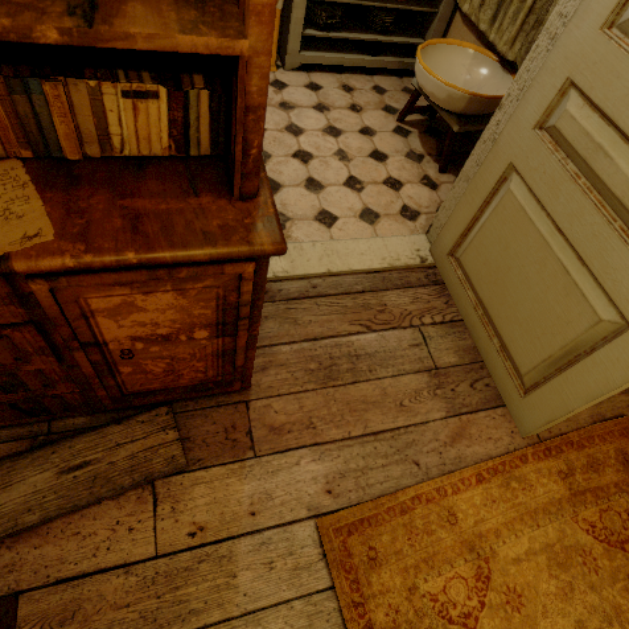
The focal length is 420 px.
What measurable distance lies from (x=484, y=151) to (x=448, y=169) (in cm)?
106

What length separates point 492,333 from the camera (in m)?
2.06

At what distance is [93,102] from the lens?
3.20 feet

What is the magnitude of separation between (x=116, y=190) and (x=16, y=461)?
109 cm

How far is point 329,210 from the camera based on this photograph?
2537 mm

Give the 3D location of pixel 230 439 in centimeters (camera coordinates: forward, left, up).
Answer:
(171, 34, -50)

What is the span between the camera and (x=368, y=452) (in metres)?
1.79

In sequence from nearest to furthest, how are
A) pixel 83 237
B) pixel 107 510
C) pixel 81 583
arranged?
pixel 83 237 < pixel 81 583 < pixel 107 510

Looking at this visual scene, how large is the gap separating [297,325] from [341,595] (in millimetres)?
1093

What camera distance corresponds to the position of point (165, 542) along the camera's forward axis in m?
1.49

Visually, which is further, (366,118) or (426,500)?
(366,118)

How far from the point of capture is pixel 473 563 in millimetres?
1621

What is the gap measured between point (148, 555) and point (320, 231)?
1727 mm

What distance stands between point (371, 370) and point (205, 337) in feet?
2.95

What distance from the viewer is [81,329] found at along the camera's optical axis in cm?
118

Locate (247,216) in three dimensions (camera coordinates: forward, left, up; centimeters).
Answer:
(108, 17, 25)

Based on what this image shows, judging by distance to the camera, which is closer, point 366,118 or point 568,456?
point 568,456

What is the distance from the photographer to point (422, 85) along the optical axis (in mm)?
2681

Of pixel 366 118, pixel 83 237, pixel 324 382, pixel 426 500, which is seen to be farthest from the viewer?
pixel 366 118

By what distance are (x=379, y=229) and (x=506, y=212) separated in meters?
0.82

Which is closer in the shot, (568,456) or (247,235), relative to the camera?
(247,235)

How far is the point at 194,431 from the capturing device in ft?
5.59

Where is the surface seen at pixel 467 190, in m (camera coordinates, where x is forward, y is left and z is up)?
(2.08, -0.76, 0.61)
